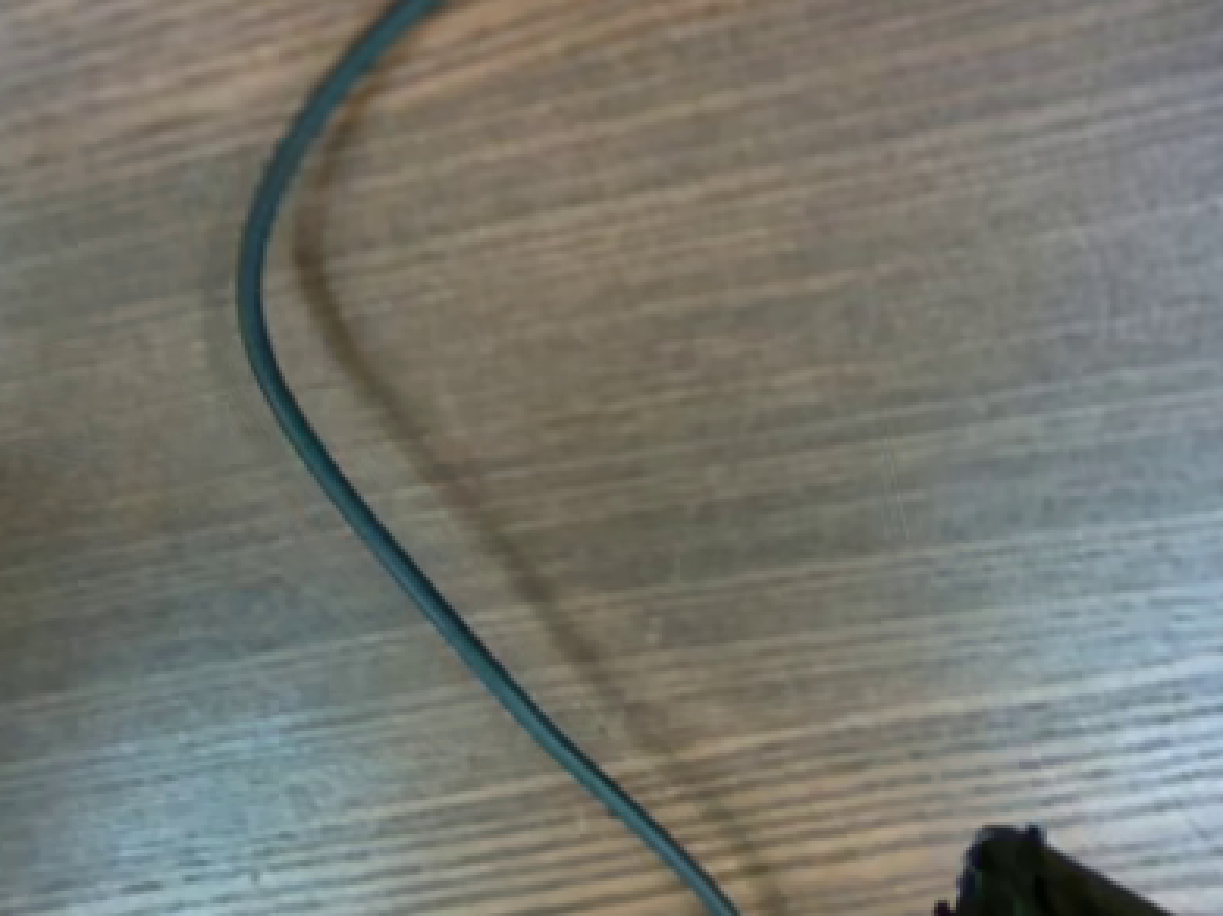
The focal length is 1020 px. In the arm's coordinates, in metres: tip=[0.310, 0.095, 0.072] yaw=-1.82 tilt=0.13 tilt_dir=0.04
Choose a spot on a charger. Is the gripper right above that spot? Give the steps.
Charger: pixel (418, 578)
Going straight down, the gripper lands at: (490, 557)
Gap right in the picture ≈ -0.011 m
Gap up in the picture ≈ 0.001 m
Picture right, in the arm's axes = (cos(yaw), sin(yaw)) = (cos(-1.82), sin(-1.82)) = (-0.247, -0.969)
Picture up, in the arm's axes = (-sin(yaw), cos(yaw)) = (0.969, -0.247)
Move = gap right * picture right + gap up * picture up = -0.011 * (-0.247, -0.969) + 0.001 * (0.969, -0.247) = (0.004, 0.010) m
Goal = tip + move = (0.310, 0.095) + (0.004, 0.010) = (0.314, 0.105) m
Distance to move = sqrt(0.004^2 + 0.010^2) = 0.011 m
Lined up (within 0.02 m)? 0.011 < 0.02, so yes
